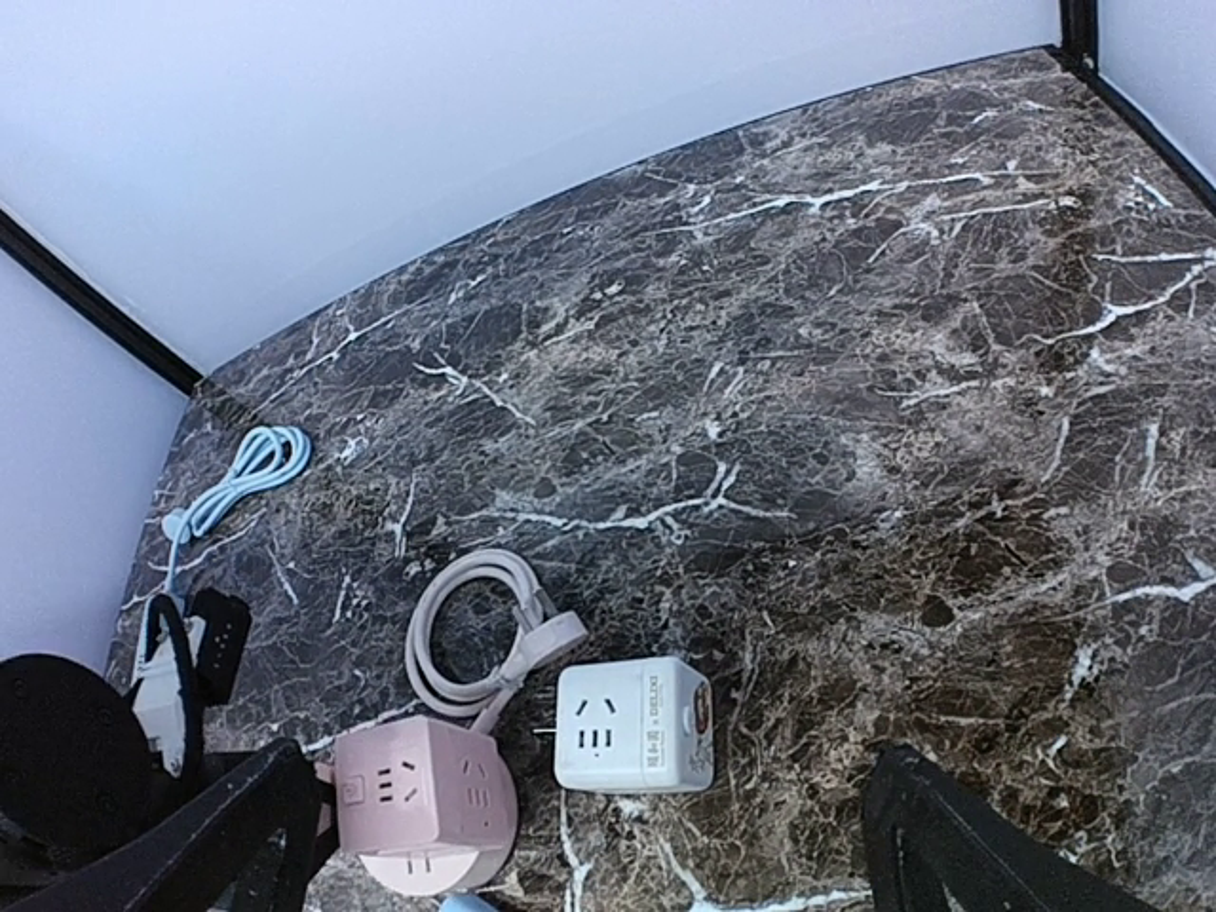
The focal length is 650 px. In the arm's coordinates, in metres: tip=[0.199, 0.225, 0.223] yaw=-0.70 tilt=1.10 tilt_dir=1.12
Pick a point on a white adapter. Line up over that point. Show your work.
White adapter: at (635, 721)
Where the gripper would land: (802, 815)
Gap right in the picture ≈ -0.057 m
Gap up in the picture ≈ 0.044 m
Picture right, in the arm's axes = (cos(yaw), sin(yaw)) = (cos(-0.70), sin(-0.70)) = (0.765, -0.644)
Picture up, in the arm's axes = (-sin(yaw), cos(yaw)) = (0.644, 0.765)
Move = gap right × picture right + gap up × picture up = -0.057 × (0.765, -0.644) + 0.044 × (0.644, 0.765) = (-0.015, 0.070) m
Target = tip + move = (0.199, 0.225) + (-0.015, 0.070) = (0.184, 0.295) m
Distance to move = √((-0.015)² + 0.070²) = 0.072 m
Already lined up (within 0.02 m)? 0.072 ≥ 0.02, so no
